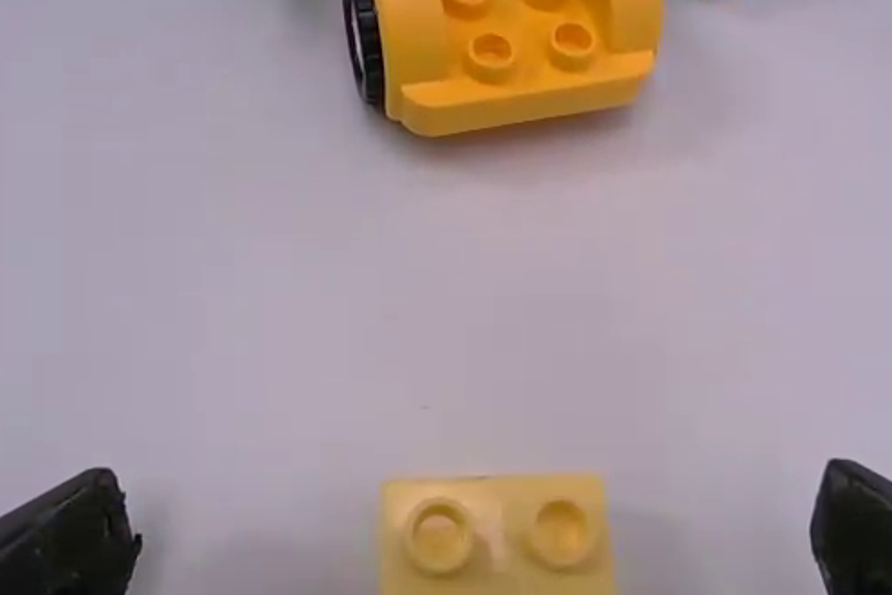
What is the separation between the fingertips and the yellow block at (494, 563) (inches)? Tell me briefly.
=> Right now, the yellow block at (494, 563) is 0.3 inches from the gripper tips.
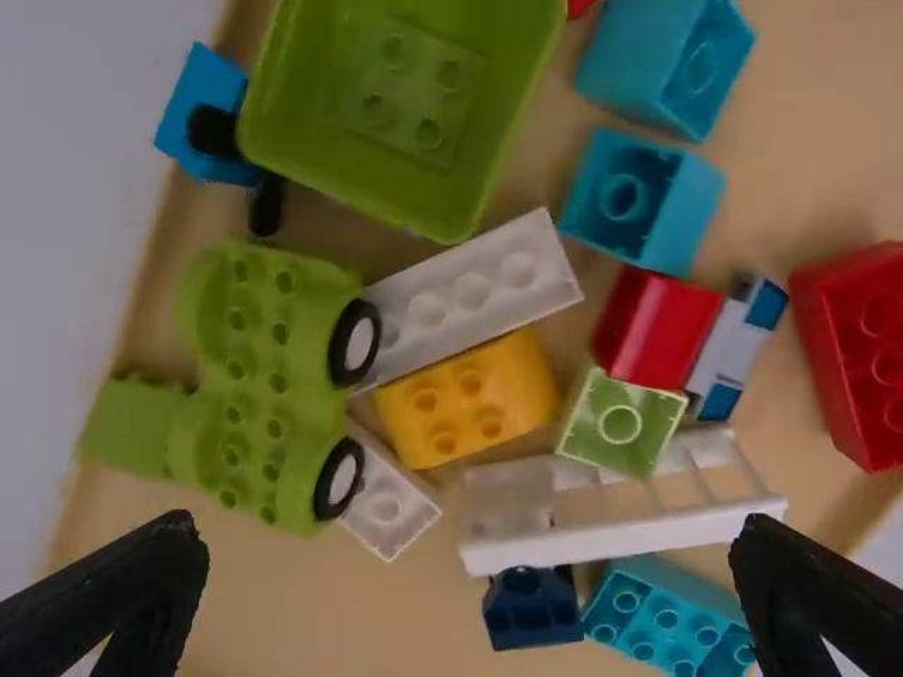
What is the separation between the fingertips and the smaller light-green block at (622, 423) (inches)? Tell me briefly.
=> Right now, the smaller light-green block at (622, 423) is 3.9 inches from the gripper tips.
